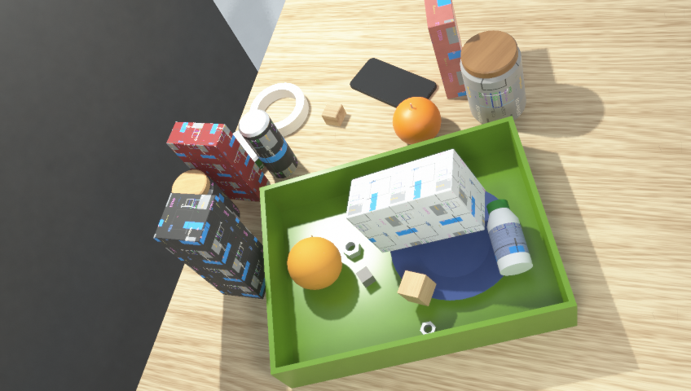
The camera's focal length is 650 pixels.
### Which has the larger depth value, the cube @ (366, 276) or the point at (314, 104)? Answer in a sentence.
The point at (314, 104) sits farther back.

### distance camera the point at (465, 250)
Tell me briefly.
93.4 centimetres.

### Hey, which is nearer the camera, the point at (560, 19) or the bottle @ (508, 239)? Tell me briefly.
The bottle @ (508, 239).

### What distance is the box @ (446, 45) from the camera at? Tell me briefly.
97.9 centimetres.

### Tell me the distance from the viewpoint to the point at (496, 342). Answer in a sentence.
The depth is 85.8 centimetres.

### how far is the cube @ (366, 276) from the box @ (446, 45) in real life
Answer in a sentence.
My estimate is 36.9 centimetres.

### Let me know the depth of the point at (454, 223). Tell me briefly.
Roughly 86.8 centimetres from the viewpoint.

